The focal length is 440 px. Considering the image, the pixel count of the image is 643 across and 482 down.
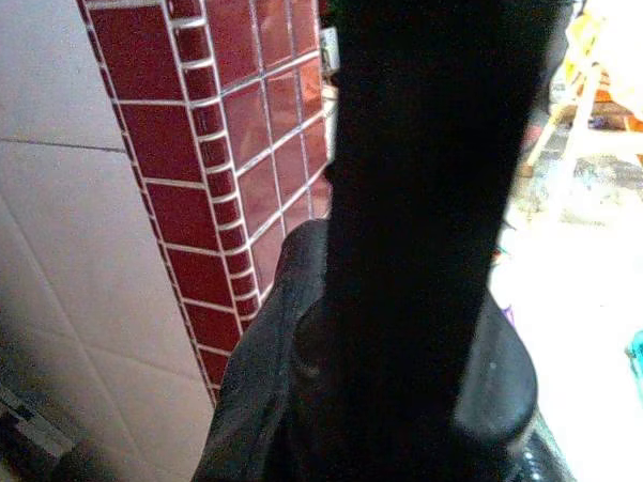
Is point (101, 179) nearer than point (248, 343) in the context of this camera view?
No

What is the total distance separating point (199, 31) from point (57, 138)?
6.43 inches

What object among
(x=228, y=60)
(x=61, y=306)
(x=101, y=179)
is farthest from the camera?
(x=61, y=306)

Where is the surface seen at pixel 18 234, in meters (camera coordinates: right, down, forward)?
(-0.297, -0.006, 0.430)

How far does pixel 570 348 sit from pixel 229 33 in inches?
43.40

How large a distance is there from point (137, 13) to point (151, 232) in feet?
0.529

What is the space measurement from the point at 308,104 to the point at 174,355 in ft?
0.892

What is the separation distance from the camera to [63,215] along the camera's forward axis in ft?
1.246

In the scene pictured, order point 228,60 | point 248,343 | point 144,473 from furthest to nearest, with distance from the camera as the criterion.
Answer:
1. point 144,473
2. point 228,60
3. point 248,343

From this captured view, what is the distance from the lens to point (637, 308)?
113.2cm

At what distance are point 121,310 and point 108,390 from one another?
0.192 meters

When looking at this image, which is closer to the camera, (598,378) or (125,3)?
(125,3)

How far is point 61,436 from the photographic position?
0.704 metres

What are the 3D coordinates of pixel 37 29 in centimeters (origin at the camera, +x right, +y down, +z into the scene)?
(-17.8, -13.3, 27.4)

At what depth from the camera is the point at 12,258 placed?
46.2 cm

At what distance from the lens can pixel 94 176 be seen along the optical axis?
0.331 meters

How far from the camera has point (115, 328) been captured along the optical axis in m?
0.456

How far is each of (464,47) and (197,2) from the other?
0.227 m

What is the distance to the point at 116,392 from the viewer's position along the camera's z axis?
55.1cm

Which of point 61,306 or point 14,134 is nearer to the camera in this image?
point 14,134

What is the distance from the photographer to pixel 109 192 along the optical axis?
33.4 cm

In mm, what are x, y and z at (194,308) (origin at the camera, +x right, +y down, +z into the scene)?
(-103, 55, 356)

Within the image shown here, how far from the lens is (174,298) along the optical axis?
374mm
